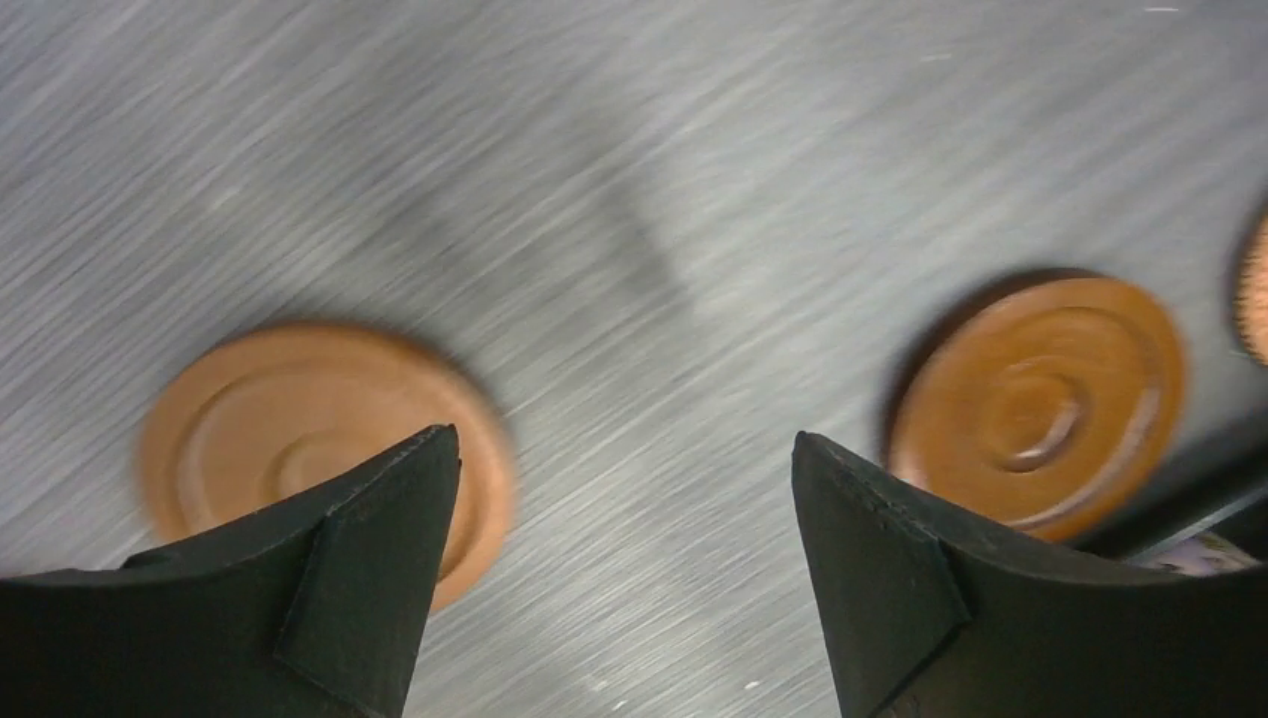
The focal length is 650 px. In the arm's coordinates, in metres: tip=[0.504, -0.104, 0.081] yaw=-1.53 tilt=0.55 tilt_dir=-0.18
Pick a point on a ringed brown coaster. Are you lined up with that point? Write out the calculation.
Ringed brown coaster: at (1036, 415)
Going straight down, the gripper lands at: (601, 358)
Gap right in the picture ~ 0.155 m
Gap up in the picture ~ -0.027 m
Picture right, in the arm's axes = (cos(yaw), sin(yaw)) = (cos(-1.53), sin(-1.53)) = (0.041, -0.999)
Picture up, in the arm's axes = (-sin(yaw), cos(yaw)) = (0.999, 0.041)
Move = gap right * picture right + gap up * picture up = 0.155 * (0.041, -0.999) + (-0.027) * (0.999, 0.041) = (-0.021, -0.156) m
Goal = tip + move = (0.504, -0.104) + (-0.021, -0.156) = (0.483, -0.260) m
Distance to move = sqrt((-0.021)**2 + (-0.156)**2) = 0.157 m
Lined up (within 0.02 m)? 0.157 >= 0.02, so no
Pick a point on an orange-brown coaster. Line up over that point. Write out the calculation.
Orange-brown coaster: at (1252, 272)
Going straight down, the gripper lands at: (601, 358)
Gap right in the picture ~ 0.222 m
Gap up in the picture ~ 0.022 m
Picture right, in the arm's axes = (cos(yaw), sin(yaw)) = (cos(-1.53), sin(-1.53)) = (0.041, -0.999)
Picture up, in the arm's axes = (-sin(yaw), cos(yaw)) = (0.999, 0.041)
Move = gap right * picture right + gap up * picture up = 0.222 * (0.041, -0.999) + 0.022 * (0.999, 0.041) = (0.031, -0.221) m
Goal = tip + move = (0.504, -0.104) + (0.031, -0.221) = (0.535, -0.325) m
Distance to move = sqrt(0.031**2 + (-0.221)**2) = 0.223 m
Already lined up (within 0.02 m)? 0.223 >= 0.02, so no
